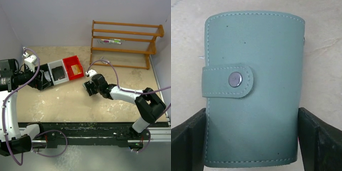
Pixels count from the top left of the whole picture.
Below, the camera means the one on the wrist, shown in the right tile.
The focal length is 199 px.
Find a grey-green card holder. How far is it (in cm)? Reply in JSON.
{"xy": [251, 67], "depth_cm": 12.5}
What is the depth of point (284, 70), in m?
0.129
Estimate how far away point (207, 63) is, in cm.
13.8
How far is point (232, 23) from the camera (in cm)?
13.3
